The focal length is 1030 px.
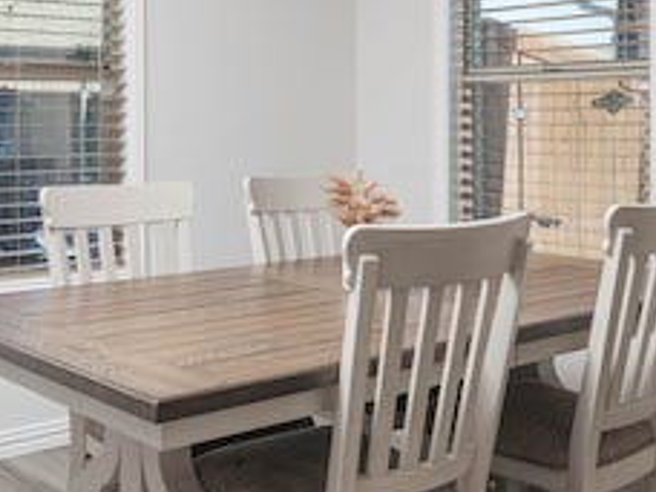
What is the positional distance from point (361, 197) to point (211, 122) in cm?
165

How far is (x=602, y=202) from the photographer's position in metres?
4.11

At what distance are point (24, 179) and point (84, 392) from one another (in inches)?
83.8

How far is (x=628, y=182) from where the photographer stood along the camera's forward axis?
4.00 metres

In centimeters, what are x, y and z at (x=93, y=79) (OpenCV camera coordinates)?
(-94, -66, 398)

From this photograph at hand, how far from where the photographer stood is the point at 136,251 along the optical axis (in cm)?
301

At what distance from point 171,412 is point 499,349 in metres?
0.71

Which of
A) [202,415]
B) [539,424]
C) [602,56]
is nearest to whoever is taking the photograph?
[202,415]

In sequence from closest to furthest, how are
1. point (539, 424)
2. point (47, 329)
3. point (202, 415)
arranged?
point (202, 415), point (47, 329), point (539, 424)

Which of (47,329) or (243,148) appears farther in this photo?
(243,148)

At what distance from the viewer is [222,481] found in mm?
2193

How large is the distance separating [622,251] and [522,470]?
59 cm

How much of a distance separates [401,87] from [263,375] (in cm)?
299

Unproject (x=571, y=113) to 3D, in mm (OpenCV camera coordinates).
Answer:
(948, -534, 4166)

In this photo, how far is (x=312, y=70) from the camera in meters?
4.65

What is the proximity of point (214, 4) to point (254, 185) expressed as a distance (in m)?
1.31

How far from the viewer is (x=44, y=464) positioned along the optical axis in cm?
370

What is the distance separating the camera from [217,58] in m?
4.29

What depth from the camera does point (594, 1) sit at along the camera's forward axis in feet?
13.1

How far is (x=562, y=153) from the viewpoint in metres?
4.22

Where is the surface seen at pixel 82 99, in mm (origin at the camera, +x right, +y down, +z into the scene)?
(-976, -579, 3955)

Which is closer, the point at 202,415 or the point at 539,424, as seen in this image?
the point at 202,415
